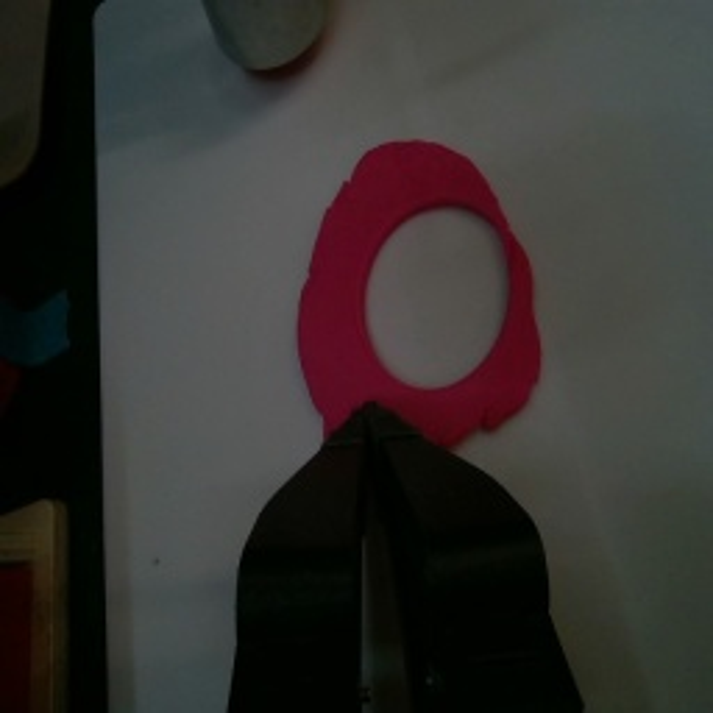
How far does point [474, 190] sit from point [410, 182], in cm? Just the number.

2.4

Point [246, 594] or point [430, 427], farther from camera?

point [430, 427]

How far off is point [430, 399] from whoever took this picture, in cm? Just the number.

14.4

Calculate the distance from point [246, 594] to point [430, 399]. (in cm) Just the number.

8.7

